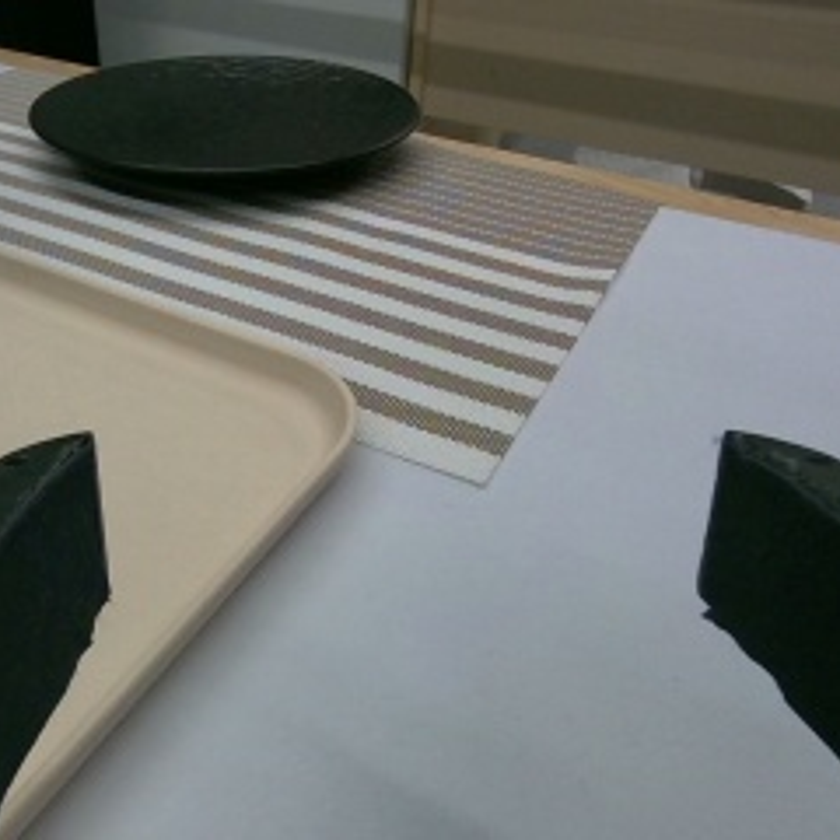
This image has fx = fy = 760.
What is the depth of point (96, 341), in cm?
26.1
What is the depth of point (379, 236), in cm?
33.9
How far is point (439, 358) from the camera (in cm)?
26.3
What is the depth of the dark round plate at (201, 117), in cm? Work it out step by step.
Physical size ≈ 20.1 cm
Edge pixels: (29, 117), (418, 117)
Size in pixels = 418 - 29 = 389 px
Distance = focal length * physical size / size in pixels = 760 * 20.1 / 389 = 39.3 cm
